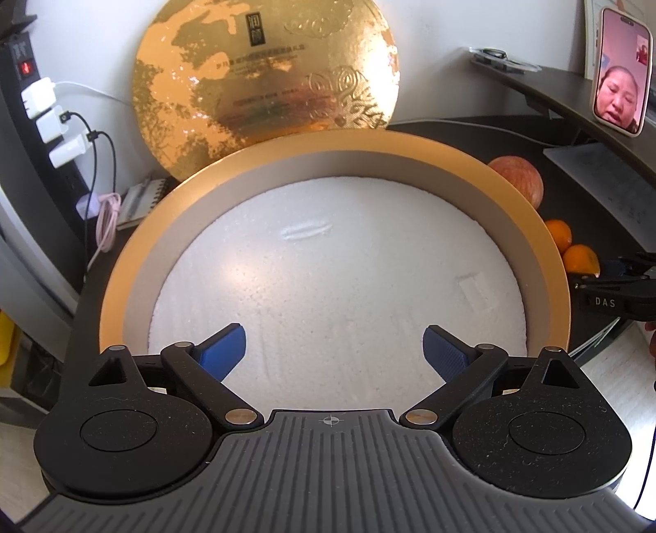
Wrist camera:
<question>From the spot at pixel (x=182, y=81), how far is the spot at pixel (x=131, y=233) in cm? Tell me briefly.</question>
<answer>22.6 centimetres</answer>
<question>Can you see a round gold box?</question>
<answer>yes</answer>
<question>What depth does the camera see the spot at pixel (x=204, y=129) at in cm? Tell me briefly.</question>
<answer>Maybe 34.4 centimetres.</answer>
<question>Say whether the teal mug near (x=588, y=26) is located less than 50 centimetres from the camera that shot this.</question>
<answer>I can't see the teal mug here.</answer>
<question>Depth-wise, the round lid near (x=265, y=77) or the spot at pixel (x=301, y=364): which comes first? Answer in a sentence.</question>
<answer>The spot at pixel (x=301, y=364) is the nearer one.</answer>
